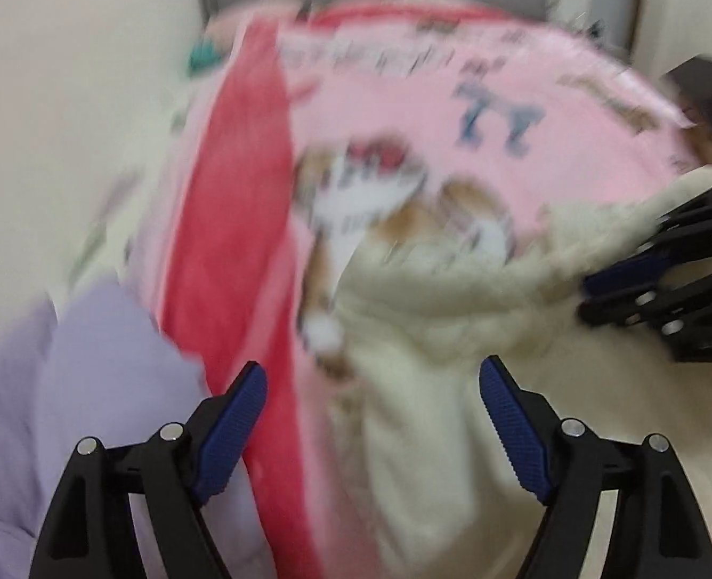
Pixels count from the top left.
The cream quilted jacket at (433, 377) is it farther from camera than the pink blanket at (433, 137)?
nope
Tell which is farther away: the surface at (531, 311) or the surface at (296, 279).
the surface at (296, 279)
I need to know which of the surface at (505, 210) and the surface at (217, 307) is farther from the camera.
the surface at (505, 210)
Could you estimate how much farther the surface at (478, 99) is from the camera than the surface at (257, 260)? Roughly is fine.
roughly 14 cm
